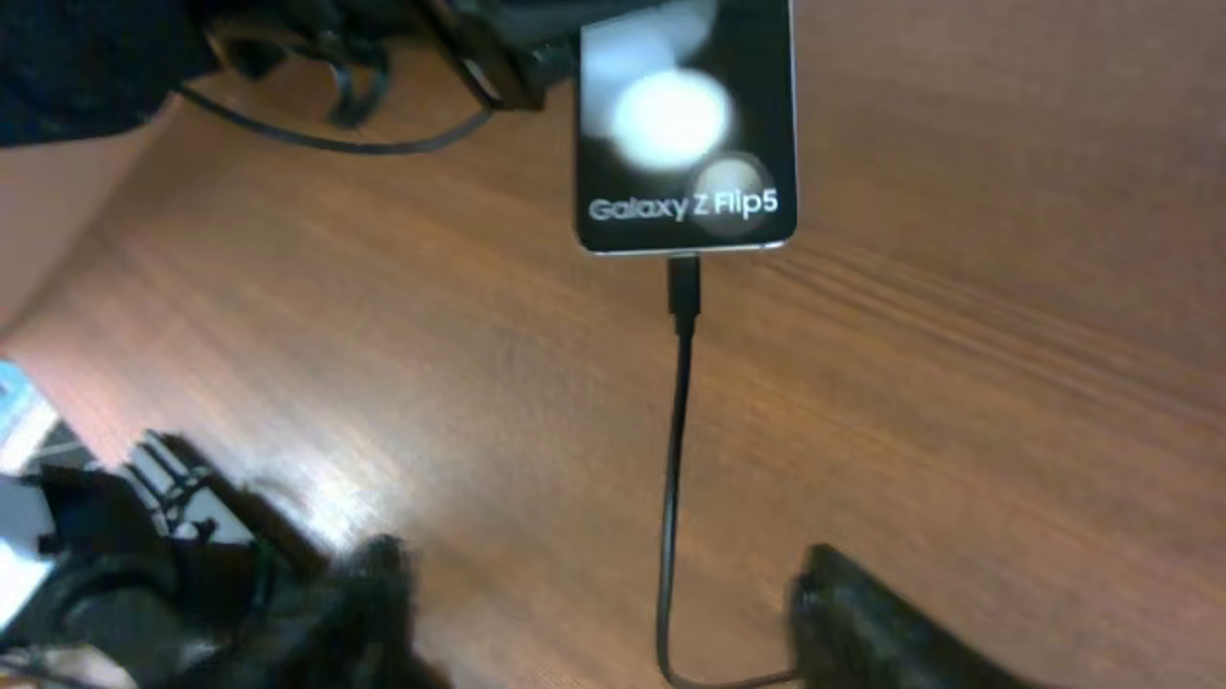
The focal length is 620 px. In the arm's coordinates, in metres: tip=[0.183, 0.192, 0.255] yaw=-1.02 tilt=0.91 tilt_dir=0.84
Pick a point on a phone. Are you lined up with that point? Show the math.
Phone: at (686, 64)
Going straight down, the gripper lands at: (786, 610)
Offset right in the picture ≈ 0.008 m (measured parallel to the ground, though from here the point appears left of the landing spot)
Offset up in the picture ≈ 0.160 m
Picture right, in the arm's axes = (cos(yaw), sin(yaw)) = (cos(-1.02), sin(-1.02)) = (0.523, -0.852)
Picture up, in the arm's axes = (-sin(yaw), cos(yaw)) = (0.852, 0.523)
Move = offset right × picture right + offset up × picture up = 0.008 × (0.523, -0.852) + 0.160 × (0.852, 0.523) = (0.141, 0.077) m
New position = tip + move = (0.183, 0.192) + (0.141, 0.077) = (0.324, 0.269) m
Length of the move = √(0.141² + 0.077²) = 0.161 m
Lined up (within 0.02 m)? 0.161 ≥ 0.02, so no
